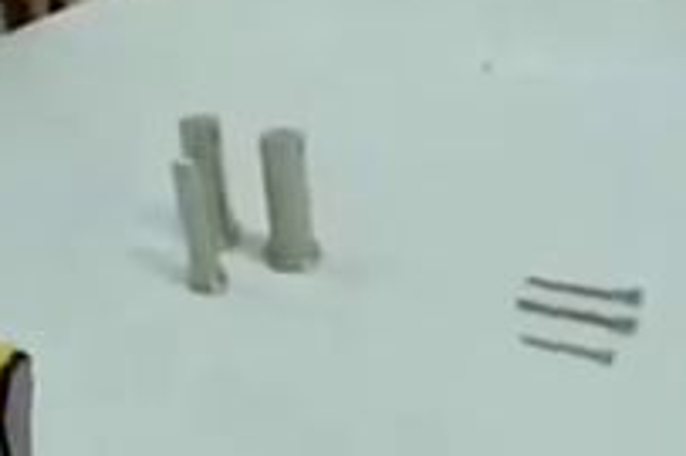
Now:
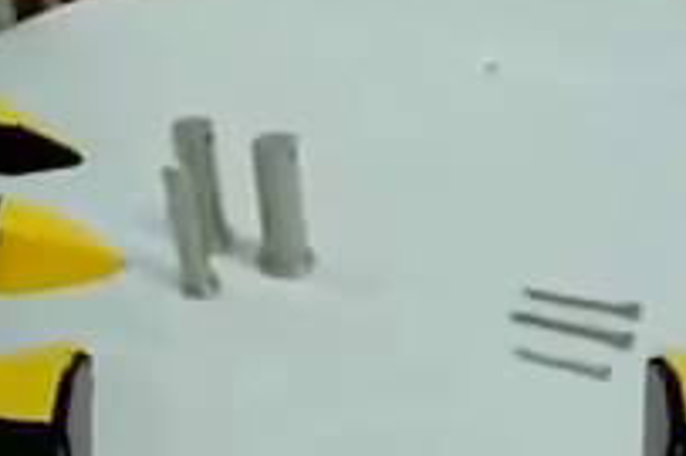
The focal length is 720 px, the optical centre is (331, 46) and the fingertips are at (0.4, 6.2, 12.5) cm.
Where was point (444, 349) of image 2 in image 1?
[452, 339]
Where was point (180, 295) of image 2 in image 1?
[189, 290]
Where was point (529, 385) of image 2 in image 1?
[536, 372]
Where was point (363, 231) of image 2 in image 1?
[366, 223]
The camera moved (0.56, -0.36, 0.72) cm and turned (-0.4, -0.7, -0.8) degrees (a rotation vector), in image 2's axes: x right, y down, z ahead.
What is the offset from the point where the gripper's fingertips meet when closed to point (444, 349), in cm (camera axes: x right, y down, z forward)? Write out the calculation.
Match in image 1: (452, 339)
Lens distortion: too large to triangulate
Estimated depth ~ 26.2 cm
Right of the camera ~ 4.4 cm
Down from the camera ~ 11.9 cm
From the fingertips = (right, down, depth) - fingertips = (4.4, 11.9, 26.2) - (0.4, 6.2, 12.5) = (4.0, 5.7, 13.7) cm
Between the fingers? no
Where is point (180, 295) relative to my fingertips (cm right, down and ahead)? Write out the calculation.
Match in image 1: (189, 290)
Lens distortion: too large to triangulate
Estimated depth ~ 30.1 cm
Right of the camera ~ -6.7 cm
Down from the camera ~ 11.1 cm
From the fingertips = (right, down, depth) - fingertips = (-6.7, 11.1, 30.1) - (0.4, 6.2, 12.5) = (-7.1, 4.9, 17.6) cm
Between the fingers? no
